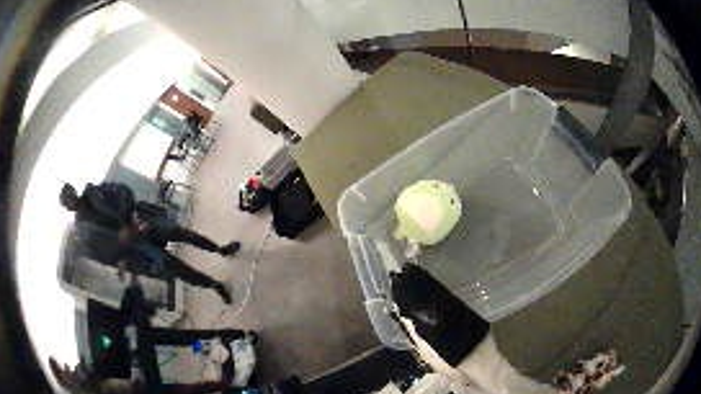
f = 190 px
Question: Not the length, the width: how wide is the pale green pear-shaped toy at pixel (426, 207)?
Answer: 0.135 m wide.

